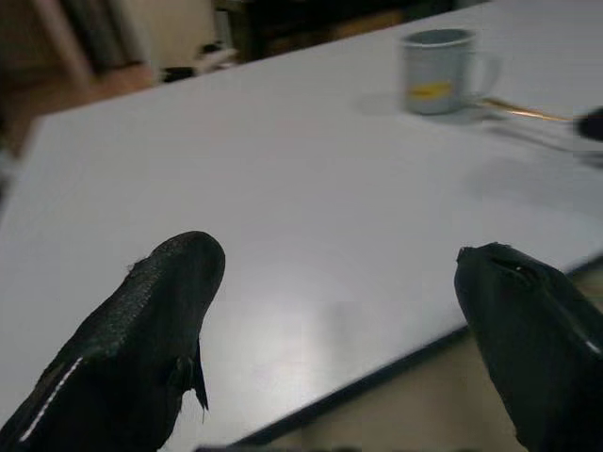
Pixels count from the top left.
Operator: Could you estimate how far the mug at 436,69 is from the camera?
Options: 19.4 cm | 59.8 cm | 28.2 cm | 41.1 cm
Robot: 41.1 cm
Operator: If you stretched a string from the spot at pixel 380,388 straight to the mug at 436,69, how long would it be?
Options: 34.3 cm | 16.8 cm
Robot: 34.3 cm
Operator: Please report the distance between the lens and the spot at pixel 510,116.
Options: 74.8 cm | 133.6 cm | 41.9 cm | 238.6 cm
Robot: 41.9 cm
